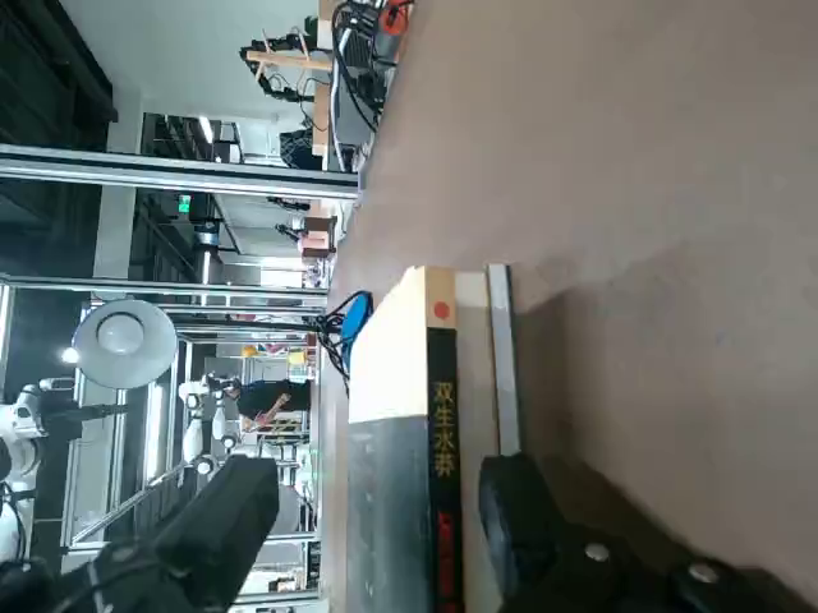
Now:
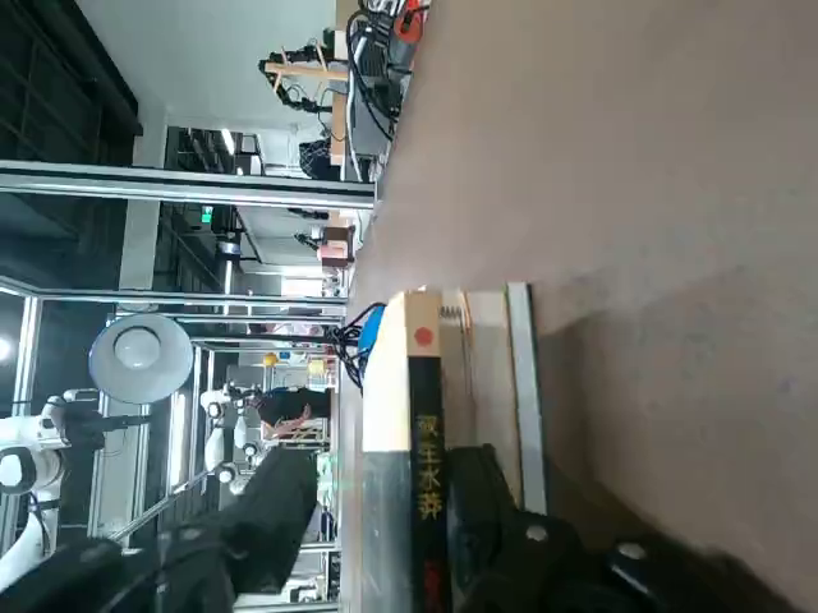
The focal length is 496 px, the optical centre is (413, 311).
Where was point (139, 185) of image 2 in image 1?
[116, 171]
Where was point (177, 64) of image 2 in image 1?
[153, 48]
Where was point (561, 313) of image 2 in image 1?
[537, 292]
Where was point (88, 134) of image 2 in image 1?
[60, 119]
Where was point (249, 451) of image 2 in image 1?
[228, 443]
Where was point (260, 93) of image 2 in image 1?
[240, 82]
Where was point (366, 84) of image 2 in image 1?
[350, 75]
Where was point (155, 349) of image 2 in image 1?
[139, 335]
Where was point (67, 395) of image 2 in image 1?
[42, 384]
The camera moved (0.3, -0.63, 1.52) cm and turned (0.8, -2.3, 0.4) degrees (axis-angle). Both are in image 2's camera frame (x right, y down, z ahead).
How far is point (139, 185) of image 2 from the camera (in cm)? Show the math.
Same point in image 1: (116, 171)
Lens distortion: small
With the camera's turn undone = (116, 171) rotated by (-0.8, 2.3, -0.4) degrees = (143, 183)
Disparity in x = 143 - 139 = 4 px, too small to triangulate
Estimated depth ≈ 81.2 cm
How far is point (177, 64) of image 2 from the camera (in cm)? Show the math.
Same point in image 1: (153, 48)
Lens distortion: small
With the camera's turn undone = (153, 48) rotated by (-0.8, 2.3, -0.4) degrees = (178, 64)
Disparity in x = 178 - 177 = 1 px, too small to triangulate
Estimated depth ≈ 524.4 cm
